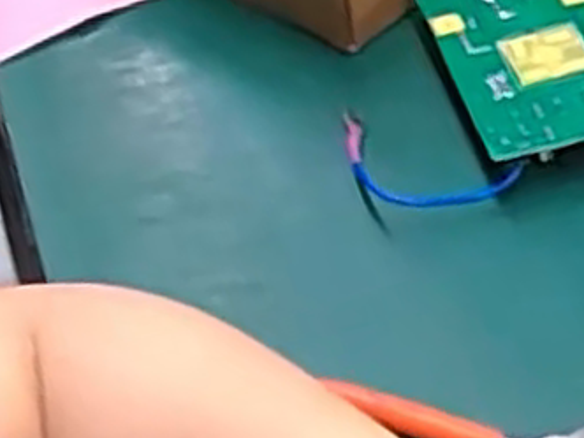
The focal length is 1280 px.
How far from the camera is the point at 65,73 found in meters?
0.548

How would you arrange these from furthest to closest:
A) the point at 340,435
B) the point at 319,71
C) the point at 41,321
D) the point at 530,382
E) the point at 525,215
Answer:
the point at 319,71, the point at 525,215, the point at 530,382, the point at 41,321, the point at 340,435

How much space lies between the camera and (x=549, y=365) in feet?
1.355

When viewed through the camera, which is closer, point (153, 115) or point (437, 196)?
point (437, 196)

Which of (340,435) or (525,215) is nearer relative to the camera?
(340,435)

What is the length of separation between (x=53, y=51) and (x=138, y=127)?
0.209 feet

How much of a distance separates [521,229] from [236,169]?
0.366 feet

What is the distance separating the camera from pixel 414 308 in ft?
1.441

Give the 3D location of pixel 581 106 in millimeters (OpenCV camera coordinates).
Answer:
(105, -41, 456)

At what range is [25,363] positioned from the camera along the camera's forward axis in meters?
0.347

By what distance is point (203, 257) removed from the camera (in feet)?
1.519

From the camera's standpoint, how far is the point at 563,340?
41.7 cm

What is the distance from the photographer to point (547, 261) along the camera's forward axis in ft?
1.445

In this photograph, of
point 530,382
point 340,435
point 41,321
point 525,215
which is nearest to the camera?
point 340,435

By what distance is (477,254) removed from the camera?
0.449 m

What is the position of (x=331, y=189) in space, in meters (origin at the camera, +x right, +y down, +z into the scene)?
(0.015, -0.011, 0.472)

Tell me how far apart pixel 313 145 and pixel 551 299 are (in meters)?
0.114

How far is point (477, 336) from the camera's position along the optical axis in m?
0.426

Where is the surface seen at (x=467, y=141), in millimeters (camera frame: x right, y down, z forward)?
(65, -29, 472)

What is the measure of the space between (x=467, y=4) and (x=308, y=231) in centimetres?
11.6

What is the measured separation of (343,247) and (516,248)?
6.1 centimetres

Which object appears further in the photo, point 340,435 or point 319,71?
point 319,71

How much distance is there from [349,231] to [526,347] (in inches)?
3.15
